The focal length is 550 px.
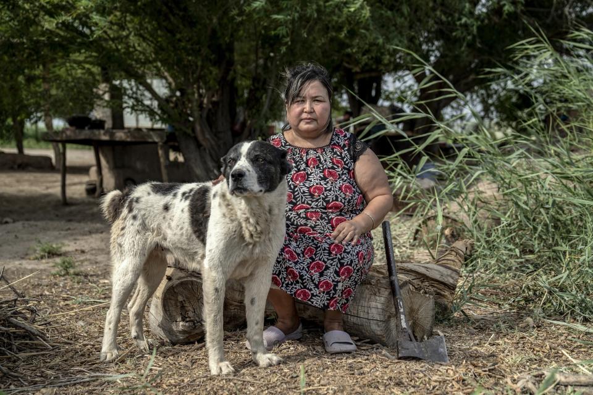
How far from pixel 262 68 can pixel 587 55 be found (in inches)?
197

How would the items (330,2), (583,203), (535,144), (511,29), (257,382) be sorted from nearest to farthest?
(257,382) < (583,203) < (535,144) < (330,2) < (511,29)

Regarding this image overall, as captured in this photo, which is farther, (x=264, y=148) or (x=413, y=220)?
(x=413, y=220)

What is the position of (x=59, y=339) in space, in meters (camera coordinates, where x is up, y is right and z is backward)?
(-0.90, -1.51, -3.54)

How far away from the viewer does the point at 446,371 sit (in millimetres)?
2912

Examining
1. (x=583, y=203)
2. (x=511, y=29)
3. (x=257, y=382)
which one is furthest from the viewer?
(x=511, y=29)

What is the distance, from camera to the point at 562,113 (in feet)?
18.6

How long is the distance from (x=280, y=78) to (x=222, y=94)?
41.9 inches

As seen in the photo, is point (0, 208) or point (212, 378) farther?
point (0, 208)

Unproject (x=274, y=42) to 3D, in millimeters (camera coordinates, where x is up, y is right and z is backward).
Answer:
(2363, -335, -8469)

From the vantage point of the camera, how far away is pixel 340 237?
312 centimetres

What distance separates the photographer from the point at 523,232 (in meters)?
4.68

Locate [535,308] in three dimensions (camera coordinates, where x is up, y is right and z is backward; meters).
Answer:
(-0.81, 1.75, -4.05)

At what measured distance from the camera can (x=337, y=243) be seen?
327 cm

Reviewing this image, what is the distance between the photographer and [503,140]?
180 inches

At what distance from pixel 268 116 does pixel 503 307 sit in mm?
5290

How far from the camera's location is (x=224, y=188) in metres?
3.01

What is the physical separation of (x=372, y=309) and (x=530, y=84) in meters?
5.53

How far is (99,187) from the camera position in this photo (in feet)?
37.6

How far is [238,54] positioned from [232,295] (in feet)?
25.1

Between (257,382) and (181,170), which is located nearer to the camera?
(257,382)

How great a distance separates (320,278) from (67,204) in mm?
9338

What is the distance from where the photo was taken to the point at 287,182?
3.43 metres
